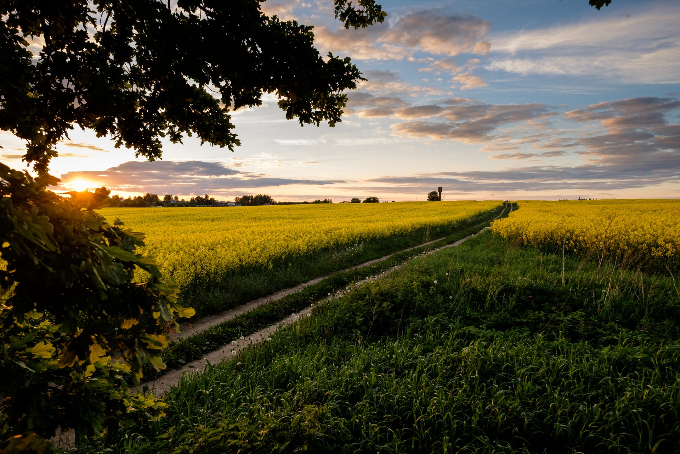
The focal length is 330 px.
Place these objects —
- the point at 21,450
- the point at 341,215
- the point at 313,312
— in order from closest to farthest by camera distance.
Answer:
the point at 21,450 → the point at 313,312 → the point at 341,215

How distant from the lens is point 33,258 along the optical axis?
1.55 metres

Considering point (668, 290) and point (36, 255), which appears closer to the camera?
point (36, 255)

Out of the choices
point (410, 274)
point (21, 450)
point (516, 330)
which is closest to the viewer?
point (21, 450)

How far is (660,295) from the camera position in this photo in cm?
696

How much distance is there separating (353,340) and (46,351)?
14.3ft

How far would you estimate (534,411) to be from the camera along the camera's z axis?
363 cm

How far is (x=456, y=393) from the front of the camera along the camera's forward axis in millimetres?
4062

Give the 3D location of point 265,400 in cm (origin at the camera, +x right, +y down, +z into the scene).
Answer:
(-90, 210, 396)

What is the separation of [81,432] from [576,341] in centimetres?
684

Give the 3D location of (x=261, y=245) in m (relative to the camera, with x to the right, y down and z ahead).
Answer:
(-3.49, 0.81, 14.51)

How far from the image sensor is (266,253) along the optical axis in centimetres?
1285

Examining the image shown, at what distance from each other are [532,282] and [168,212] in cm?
4557

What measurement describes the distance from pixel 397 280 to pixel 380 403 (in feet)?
14.7

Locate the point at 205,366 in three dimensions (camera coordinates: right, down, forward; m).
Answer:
(-2.20, 2.28, 5.34)

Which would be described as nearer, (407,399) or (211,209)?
(407,399)

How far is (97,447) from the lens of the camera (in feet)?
11.6

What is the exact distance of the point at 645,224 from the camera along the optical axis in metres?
14.4

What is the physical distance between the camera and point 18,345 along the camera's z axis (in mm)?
2303

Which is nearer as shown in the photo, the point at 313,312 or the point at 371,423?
the point at 371,423

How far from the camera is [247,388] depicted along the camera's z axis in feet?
14.5

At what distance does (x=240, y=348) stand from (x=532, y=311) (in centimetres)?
596

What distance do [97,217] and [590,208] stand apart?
41.6 metres
